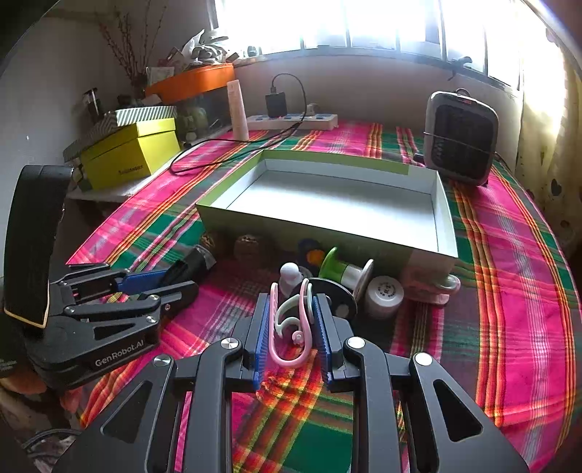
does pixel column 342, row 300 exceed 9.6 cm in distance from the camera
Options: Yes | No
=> Yes
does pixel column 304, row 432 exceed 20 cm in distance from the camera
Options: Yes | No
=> No
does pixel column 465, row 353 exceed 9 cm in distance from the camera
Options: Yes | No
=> Yes
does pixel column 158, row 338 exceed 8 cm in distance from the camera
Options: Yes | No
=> Yes
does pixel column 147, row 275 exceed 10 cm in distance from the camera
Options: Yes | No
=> Yes
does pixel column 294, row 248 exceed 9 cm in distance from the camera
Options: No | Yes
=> Yes
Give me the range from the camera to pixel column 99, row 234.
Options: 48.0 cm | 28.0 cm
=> 28.0 cm
